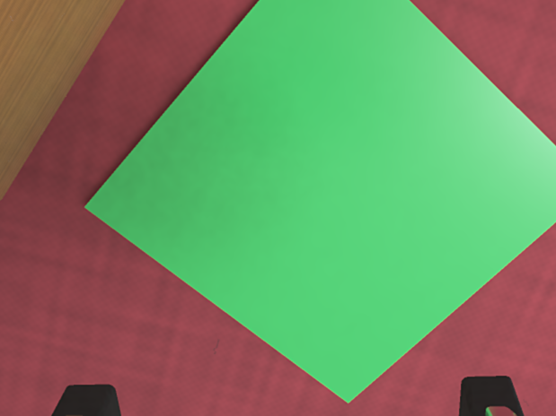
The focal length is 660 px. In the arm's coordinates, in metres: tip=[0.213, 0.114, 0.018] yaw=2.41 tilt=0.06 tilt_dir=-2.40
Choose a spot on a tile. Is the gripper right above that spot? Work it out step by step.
Tile: at (339, 180)
Where the gripper would land: (307, 208)
Offset right in the image ≈ 0.010 m
Offset up in the image ≈ 0.009 m
Image right, in the arm's axes = (cos(yaw), sin(yaw)) = (cos(2.41), sin(2.41)) = (-0.744, 0.668)
Image up, in the arm's axes = (-sin(yaw), cos(yaw)) = (-0.668, -0.744)
Move = offset right · image right + offset up · image up = 0.010 · (-0.744, 0.668) + 0.009 · (-0.668, -0.744) = (-0.013, 0.000) m
Goal = tip + move = (0.213, 0.114) + (-0.013, 0.000) = (0.200, 0.114) m
Distance to move = √((-0.013)² + 0.000²) = 0.013 m
Lined up (within 0.02 m)? 0.013 < 0.02, so yes
